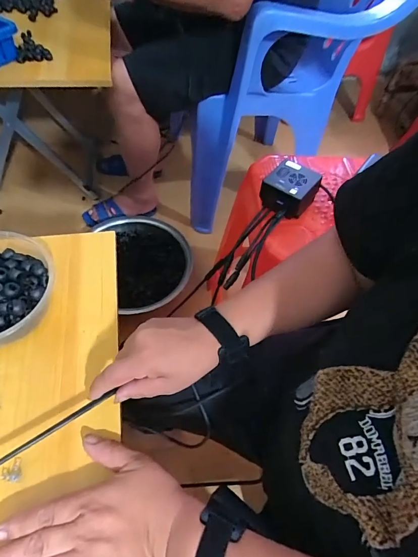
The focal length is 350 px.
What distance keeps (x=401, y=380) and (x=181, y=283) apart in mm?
718

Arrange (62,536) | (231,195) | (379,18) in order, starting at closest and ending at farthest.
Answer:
(62,536) < (379,18) < (231,195)

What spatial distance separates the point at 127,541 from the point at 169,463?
48.2 centimetres

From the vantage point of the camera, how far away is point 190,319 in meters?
0.362

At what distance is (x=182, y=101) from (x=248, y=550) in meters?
0.796

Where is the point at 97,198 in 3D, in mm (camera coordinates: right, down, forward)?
(-351, -251, 1088)

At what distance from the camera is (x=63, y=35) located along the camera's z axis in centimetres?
71.1

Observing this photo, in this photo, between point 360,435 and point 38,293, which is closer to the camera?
point 360,435

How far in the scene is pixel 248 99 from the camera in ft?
2.623

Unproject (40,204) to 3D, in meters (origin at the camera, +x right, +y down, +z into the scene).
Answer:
(-0.556, -0.244, 1.145)

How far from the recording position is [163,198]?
1111 mm

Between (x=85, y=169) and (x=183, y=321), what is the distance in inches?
36.30

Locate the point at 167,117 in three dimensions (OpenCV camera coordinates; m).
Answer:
(-0.097, -0.374, 0.807)

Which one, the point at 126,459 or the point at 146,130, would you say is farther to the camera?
the point at 146,130

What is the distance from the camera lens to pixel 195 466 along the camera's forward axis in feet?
2.412

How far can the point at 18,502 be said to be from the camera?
30.9cm

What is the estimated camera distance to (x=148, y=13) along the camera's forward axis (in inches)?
25.12

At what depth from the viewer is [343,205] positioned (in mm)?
470

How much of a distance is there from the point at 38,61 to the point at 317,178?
57.8 centimetres

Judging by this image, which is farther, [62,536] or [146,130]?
[146,130]

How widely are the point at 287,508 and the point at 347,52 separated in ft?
3.310

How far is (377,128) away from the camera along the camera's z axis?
1.432m

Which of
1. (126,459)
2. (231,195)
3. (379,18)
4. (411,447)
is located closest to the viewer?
(411,447)
